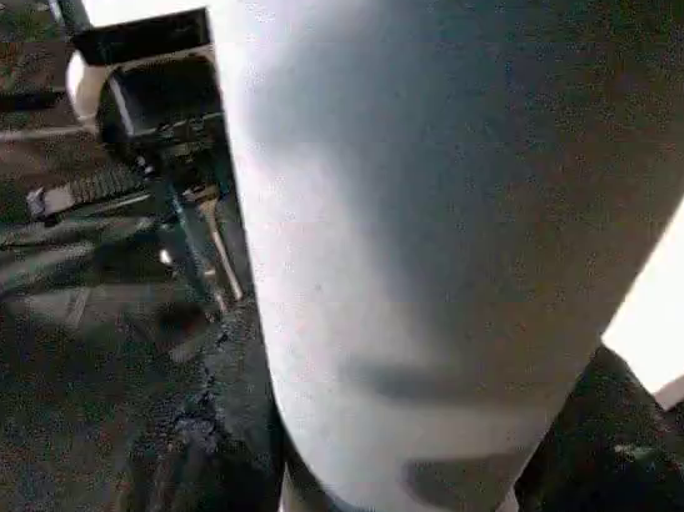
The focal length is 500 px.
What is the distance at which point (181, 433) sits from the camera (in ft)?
0.20

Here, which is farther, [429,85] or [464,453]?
[464,453]

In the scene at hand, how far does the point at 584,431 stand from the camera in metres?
0.07

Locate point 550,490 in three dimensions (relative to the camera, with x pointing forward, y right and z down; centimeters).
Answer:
(6.8, 2.9, 3.3)

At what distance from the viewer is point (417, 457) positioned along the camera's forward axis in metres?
0.07

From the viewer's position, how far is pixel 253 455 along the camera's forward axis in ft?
0.22

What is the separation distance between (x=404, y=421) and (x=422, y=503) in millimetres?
20

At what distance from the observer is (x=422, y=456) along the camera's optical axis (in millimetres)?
65

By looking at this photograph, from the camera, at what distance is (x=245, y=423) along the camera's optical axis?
0.07 meters

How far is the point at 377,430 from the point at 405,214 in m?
0.03

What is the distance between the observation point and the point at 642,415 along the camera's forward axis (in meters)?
0.07

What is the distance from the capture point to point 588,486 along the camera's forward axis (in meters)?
0.06

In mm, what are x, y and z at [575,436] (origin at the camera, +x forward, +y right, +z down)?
(67, 32, 25)

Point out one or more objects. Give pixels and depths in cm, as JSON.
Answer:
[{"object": "leg", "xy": [405, 276], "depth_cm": 4.9}]

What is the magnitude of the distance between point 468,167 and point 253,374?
0.155 feet

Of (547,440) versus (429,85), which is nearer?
(429,85)
